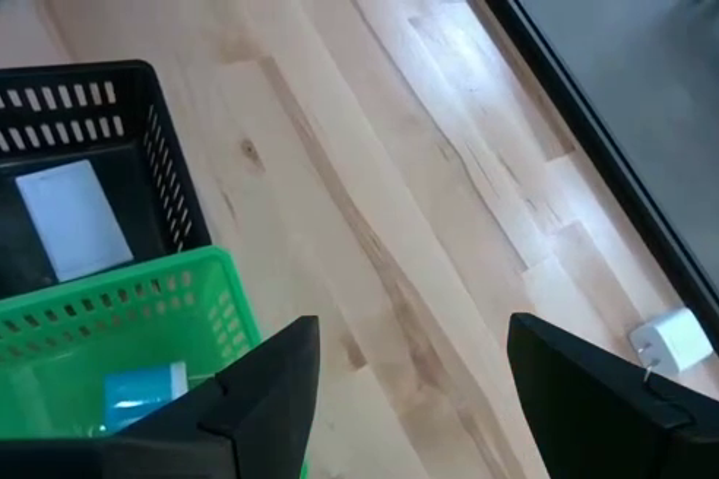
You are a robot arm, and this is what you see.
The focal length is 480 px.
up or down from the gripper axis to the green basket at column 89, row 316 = down
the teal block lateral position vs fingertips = left: 116 mm
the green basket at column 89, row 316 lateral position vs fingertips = left: 143 mm
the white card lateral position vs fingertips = left: 166 mm
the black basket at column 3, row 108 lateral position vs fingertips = left: 194 mm
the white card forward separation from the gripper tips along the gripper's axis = 135 mm
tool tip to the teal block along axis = 79 mm
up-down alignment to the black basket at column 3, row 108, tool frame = up: 45 mm
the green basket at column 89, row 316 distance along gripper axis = 97 mm
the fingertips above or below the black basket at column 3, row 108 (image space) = below
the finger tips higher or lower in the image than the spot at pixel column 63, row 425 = higher
